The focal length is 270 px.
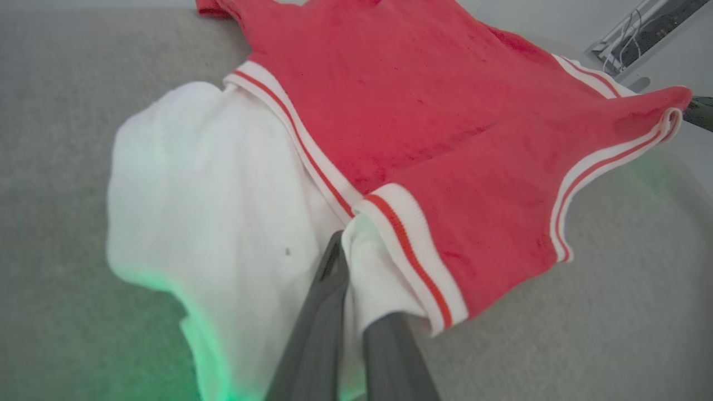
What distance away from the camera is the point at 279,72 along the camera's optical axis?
17.3cm

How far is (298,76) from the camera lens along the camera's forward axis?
18.1 centimetres

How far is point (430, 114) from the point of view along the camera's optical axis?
200 millimetres

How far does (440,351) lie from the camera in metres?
0.134

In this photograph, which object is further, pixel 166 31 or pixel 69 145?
pixel 166 31

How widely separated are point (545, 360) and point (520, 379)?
0.023 m

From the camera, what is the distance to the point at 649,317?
0.627ft

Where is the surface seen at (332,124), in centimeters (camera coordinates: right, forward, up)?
(-1.4, 17.4, 4.3)

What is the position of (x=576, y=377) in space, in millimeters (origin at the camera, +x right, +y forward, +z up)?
(129, 150, -108)

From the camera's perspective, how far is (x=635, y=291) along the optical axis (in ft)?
0.661

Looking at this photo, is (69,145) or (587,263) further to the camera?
(587,263)

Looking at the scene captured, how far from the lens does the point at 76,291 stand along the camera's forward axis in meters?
0.107

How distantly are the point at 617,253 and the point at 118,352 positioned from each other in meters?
0.329

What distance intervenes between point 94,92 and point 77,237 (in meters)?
0.093

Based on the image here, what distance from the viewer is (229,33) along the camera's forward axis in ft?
0.713

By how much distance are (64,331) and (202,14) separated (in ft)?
0.772

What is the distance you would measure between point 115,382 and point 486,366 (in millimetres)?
164

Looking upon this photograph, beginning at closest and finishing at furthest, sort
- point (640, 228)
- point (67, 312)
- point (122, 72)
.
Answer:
point (67, 312), point (122, 72), point (640, 228)

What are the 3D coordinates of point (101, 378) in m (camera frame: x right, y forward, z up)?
(-0.095, 0.096, -0.070)

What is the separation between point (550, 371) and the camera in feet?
0.481

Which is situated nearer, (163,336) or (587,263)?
(163,336)

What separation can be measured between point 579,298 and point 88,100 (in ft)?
1.105

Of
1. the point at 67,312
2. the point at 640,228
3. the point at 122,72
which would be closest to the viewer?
the point at 67,312
